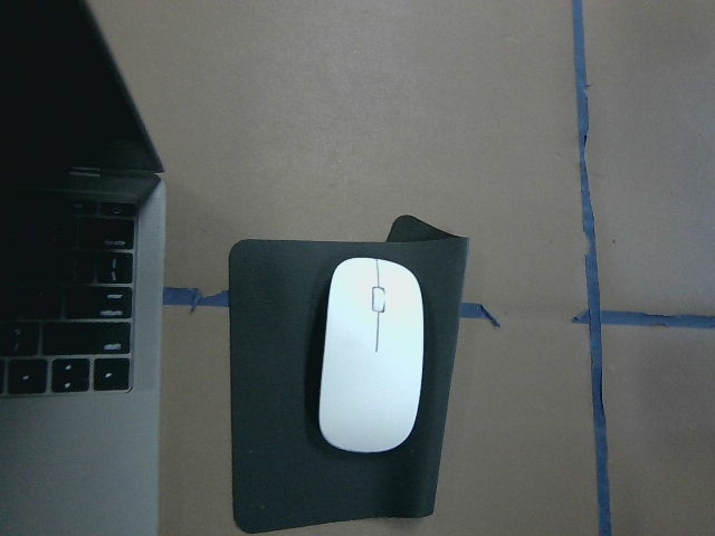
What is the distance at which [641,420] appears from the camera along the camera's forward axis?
1.207 ft

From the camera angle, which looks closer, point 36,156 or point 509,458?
point 36,156

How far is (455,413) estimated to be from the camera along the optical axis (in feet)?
1.076

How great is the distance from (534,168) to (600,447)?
7.86 inches

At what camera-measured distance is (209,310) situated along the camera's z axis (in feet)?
0.966

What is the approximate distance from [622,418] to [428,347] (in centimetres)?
16.0

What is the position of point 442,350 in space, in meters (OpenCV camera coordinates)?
(0.052, 0.049, 0.319)

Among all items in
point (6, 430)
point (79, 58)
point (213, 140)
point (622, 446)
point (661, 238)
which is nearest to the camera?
point (79, 58)

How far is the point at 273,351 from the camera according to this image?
0.300m

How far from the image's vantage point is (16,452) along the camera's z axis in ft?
0.825

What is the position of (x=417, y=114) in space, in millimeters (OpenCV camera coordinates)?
(40, -107, 354)

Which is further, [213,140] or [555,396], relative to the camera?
[555,396]

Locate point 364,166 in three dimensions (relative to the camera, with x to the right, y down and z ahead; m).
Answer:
(0.004, -0.068, 0.337)

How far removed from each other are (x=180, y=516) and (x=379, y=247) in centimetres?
18.7

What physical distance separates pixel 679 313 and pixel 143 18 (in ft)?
1.388

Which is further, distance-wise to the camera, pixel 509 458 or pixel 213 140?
pixel 509 458

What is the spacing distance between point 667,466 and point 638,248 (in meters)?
0.158

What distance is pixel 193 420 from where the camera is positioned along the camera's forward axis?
28.3 cm

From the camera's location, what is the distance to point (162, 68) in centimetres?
30.9

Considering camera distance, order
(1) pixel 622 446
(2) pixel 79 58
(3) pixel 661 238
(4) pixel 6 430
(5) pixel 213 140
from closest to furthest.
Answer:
(2) pixel 79 58, (4) pixel 6 430, (5) pixel 213 140, (1) pixel 622 446, (3) pixel 661 238

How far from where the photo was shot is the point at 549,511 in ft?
1.103

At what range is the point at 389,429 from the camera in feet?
0.962

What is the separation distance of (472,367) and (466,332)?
0.023 m
